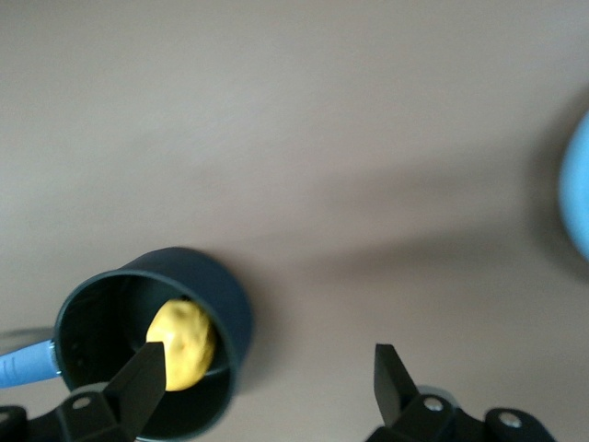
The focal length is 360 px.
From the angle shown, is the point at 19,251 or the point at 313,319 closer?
the point at 313,319

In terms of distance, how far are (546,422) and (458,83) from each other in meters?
0.340

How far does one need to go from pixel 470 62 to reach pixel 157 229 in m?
0.328

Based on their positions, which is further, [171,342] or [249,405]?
[249,405]

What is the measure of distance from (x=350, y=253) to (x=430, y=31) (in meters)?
0.203

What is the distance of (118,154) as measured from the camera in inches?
14.00

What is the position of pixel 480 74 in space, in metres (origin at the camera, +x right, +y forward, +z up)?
(0.153, 0.293, 0.123)

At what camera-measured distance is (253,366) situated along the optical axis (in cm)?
38.6

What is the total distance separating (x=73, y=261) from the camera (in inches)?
15.41

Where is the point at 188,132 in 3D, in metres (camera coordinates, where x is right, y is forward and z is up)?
(-0.104, 0.340, 0.086)

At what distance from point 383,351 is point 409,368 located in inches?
10.12

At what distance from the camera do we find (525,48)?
284 mm

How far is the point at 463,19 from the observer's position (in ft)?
0.939

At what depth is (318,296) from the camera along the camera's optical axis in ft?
1.173

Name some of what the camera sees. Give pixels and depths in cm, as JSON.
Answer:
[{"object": "potato", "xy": [180, 342], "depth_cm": 33.3}, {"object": "pot", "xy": [230, 313], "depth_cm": 32.5}]

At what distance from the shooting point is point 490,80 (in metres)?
0.293

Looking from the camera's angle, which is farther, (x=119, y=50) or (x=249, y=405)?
(x=249, y=405)

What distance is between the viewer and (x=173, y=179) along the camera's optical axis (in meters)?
0.353
